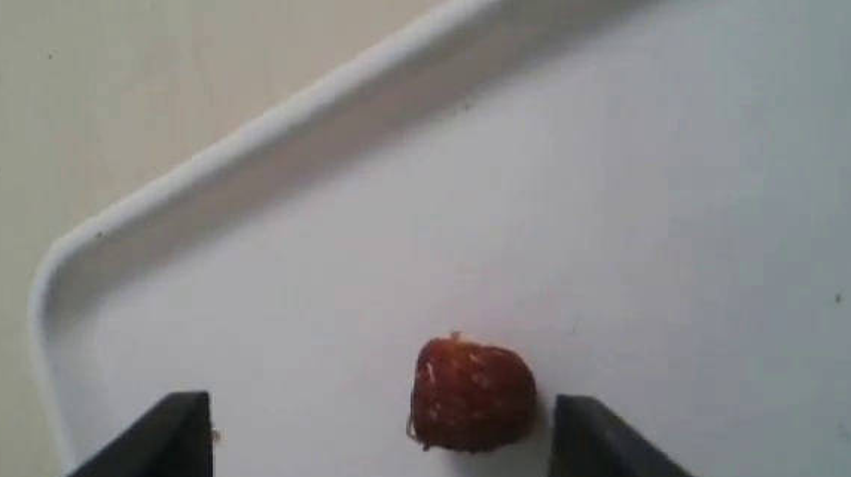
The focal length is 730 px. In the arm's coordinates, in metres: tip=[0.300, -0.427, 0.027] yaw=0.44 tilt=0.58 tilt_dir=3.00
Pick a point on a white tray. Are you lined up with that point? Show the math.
White tray: pixel (592, 170)
Spot straight below the gripper: (453, 408)
Gap right in the picture ~ 0.021 m
Gap up in the picture ~ 0.047 m
Picture right, in the arm's axes = (cos(yaw), sin(yaw)) = (cos(0.44), sin(0.44)) = (0.905, 0.426)
Picture up, in the arm's axes = (-sin(yaw), cos(yaw)) = (-0.426, 0.905)
Move = gap right * picture right + gap up * picture up = 0.021 * (0.905, 0.426) + 0.047 * (-0.426, 0.905) = (-0.001, 0.051) m
Goal = tip + move = (0.300, -0.427) + (-0.001, 0.051) = (0.299, -0.376) m
Length of the move = sqrt((-0.001)**2 + 0.051**2) = 0.051 m
Lined up (within 0.02 m)? 0.051 >= 0.02, so no
